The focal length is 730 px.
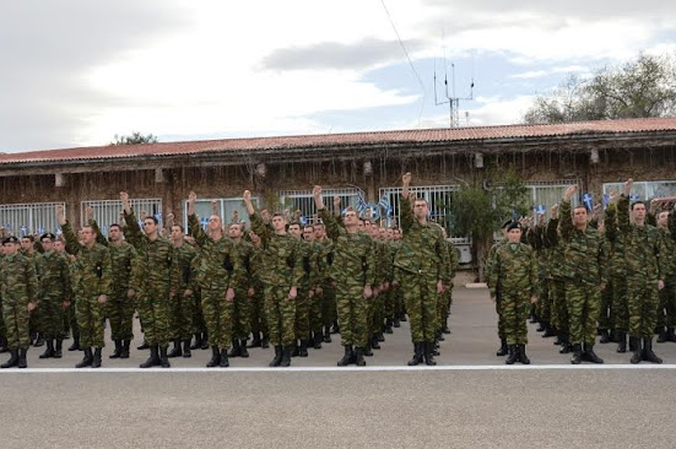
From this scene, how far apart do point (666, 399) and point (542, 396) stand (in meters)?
1.05

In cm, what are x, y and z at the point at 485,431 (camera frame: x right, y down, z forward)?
(112, 157, 551)

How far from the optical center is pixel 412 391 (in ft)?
22.9

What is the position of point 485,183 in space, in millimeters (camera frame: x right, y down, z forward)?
(4044, -1128, 20012)

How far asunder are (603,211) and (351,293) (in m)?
4.11

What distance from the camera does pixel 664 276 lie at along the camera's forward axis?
31.6ft

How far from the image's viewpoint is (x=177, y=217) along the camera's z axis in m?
21.5

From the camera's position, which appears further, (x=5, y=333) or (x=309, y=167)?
(x=309, y=167)

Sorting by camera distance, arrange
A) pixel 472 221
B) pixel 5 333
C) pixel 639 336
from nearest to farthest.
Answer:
pixel 639 336, pixel 5 333, pixel 472 221

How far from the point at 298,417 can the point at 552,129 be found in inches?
672

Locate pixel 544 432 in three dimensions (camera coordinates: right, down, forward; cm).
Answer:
(154, 156, 544)

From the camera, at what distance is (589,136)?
18.8 meters

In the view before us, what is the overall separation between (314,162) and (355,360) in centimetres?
1245

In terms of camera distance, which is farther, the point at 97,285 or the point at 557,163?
the point at 557,163

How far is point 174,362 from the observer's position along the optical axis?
9398mm

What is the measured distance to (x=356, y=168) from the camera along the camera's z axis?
67.6ft

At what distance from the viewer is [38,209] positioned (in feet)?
73.6

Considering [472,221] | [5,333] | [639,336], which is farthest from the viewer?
[472,221]

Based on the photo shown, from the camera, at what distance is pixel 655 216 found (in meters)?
10.5

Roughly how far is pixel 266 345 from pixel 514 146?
11.0 m

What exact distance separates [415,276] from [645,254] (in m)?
2.74

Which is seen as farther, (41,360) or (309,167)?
(309,167)

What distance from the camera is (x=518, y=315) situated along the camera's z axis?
8.57 m
